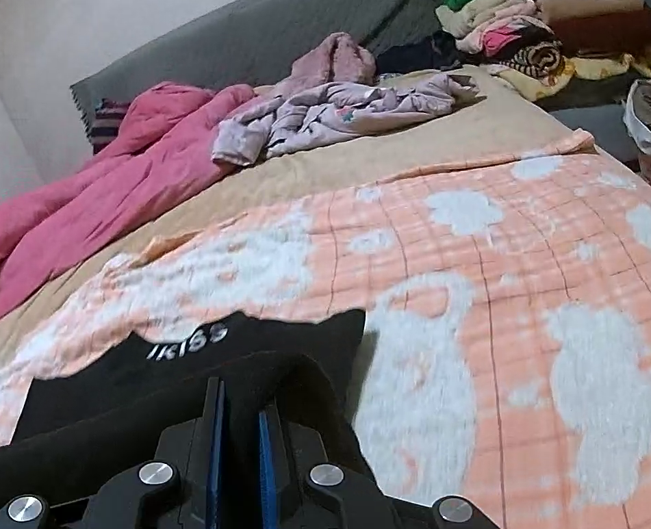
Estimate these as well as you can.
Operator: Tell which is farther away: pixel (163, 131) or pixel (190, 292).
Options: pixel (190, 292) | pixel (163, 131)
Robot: pixel (163, 131)
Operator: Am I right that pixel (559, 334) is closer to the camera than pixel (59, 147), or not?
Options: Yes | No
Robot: Yes
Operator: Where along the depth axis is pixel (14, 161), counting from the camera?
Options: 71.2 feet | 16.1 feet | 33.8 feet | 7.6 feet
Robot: 7.6 feet
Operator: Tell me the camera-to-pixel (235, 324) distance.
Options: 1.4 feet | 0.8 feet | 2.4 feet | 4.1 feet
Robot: 1.4 feet
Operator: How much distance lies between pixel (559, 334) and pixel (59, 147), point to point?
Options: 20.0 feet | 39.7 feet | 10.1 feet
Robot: 10.1 feet
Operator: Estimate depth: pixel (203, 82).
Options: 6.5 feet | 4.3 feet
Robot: 6.5 feet
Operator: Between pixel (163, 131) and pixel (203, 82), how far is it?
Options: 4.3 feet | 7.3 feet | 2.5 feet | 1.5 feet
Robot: 1.5 feet
